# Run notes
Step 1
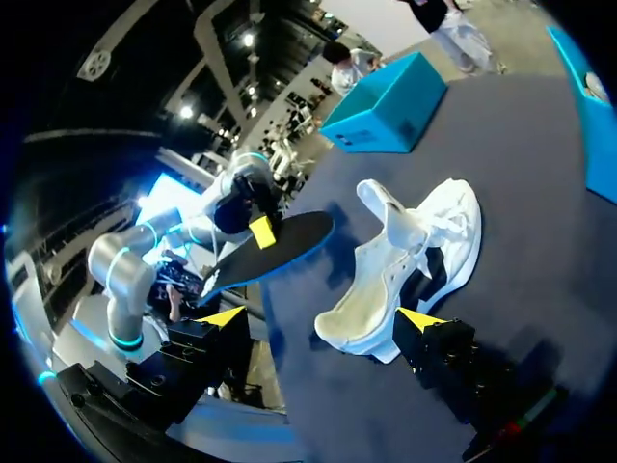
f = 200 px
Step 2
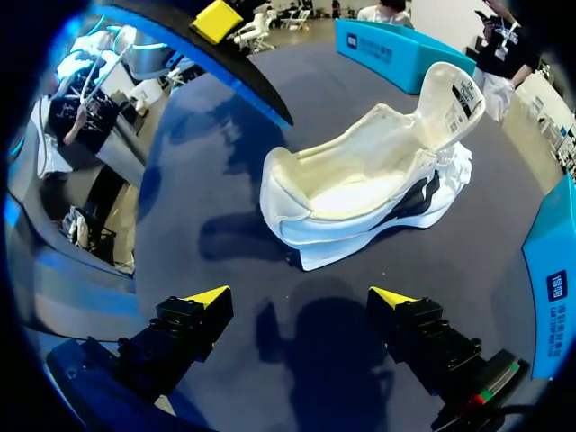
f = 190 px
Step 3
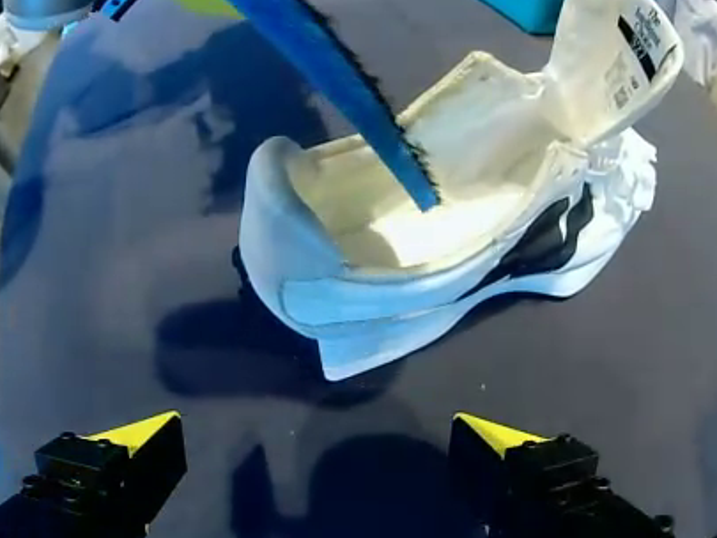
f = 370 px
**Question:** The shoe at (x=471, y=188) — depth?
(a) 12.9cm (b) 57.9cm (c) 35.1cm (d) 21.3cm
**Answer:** (d) 21.3cm

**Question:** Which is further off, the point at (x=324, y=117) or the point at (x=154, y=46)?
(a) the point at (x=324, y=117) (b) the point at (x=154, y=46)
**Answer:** (b) the point at (x=154, y=46)

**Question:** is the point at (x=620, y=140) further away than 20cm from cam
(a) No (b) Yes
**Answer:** (a) No

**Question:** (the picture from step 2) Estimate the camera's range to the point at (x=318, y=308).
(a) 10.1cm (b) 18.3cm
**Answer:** (b) 18.3cm

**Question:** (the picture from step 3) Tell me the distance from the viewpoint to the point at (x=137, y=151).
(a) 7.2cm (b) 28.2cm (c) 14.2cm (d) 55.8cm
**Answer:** (b) 28.2cm

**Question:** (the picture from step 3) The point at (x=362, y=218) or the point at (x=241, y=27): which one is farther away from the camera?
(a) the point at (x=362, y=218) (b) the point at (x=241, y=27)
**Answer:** (b) the point at (x=241, y=27)

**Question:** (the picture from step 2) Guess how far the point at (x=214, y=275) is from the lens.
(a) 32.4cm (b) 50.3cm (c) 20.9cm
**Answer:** (c) 20.9cm

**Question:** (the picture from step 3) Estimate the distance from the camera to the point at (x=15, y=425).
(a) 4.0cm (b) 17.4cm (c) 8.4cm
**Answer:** (b) 17.4cm

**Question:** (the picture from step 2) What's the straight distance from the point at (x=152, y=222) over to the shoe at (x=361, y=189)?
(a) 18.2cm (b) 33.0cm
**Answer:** (b) 33.0cm

